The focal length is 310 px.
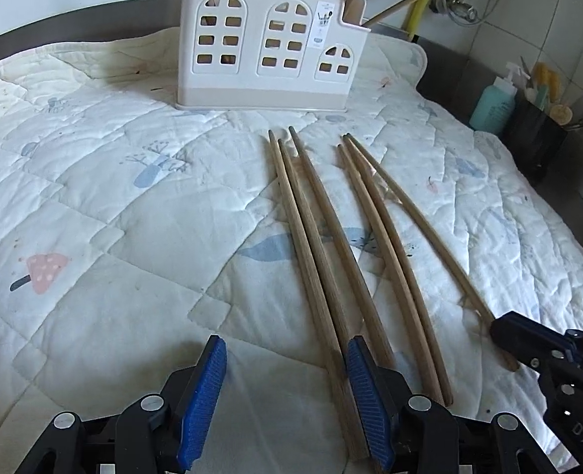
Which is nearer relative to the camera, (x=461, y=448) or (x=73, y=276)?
(x=461, y=448)

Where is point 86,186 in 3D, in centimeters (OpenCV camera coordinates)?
(-13.7, -3.7, 17.4)

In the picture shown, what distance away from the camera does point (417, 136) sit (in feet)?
1.088

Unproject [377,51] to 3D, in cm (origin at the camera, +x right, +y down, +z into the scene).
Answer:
(14.2, -31.3, 43.6)

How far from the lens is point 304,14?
0.234m

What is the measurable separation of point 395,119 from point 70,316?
38.6 cm

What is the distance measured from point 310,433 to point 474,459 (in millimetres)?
65

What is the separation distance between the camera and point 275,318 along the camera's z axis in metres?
0.137

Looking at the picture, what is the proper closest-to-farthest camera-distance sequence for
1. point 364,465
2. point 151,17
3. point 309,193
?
point 364,465 → point 309,193 → point 151,17

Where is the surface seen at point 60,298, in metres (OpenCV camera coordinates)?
(-0.112, 0.027, 0.117)

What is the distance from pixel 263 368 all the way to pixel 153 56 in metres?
0.384

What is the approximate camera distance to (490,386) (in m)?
0.126

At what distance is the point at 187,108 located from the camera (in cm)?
27.4

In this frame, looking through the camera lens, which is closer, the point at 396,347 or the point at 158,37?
the point at 396,347

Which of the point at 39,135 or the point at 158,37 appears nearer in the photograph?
the point at 39,135

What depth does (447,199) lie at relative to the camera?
24.4 cm

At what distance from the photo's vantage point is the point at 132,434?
56mm

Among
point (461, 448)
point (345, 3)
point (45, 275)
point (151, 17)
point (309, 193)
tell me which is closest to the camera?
point (461, 448)

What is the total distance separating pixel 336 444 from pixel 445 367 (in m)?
0.069

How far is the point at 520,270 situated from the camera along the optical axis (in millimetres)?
200

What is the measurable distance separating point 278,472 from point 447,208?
0.226m

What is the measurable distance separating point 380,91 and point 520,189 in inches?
10.15

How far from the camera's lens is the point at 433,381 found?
123 mm
